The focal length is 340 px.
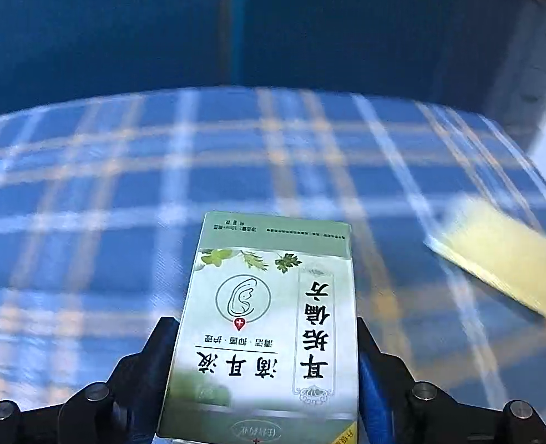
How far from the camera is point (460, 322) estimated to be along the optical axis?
15.0 centimetres

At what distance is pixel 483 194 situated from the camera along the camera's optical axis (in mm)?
220

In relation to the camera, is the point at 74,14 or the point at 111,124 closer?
the point at 111,124

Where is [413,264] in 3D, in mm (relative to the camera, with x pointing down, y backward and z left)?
(23, -173, -76)

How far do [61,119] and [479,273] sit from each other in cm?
33.4

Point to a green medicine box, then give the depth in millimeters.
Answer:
(267, 278), 113 millimeters

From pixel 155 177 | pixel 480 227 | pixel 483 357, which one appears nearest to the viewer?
pixel 483 357

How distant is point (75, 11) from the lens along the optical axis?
0.310 meters

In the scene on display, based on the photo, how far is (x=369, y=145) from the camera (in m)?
0.245

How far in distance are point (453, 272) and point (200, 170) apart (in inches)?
6.43

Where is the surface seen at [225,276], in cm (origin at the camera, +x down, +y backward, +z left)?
(1.8, -11.2, 1.6)

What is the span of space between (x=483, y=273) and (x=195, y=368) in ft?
0.504

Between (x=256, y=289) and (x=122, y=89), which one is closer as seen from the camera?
(x=256, y=289)

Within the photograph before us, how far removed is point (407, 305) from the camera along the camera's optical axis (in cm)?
15.6

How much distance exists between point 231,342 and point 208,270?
2.7 cm

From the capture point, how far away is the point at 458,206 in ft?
0.679

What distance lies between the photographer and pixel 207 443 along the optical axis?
7.7 centimetres

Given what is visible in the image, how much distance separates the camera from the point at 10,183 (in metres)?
0.198
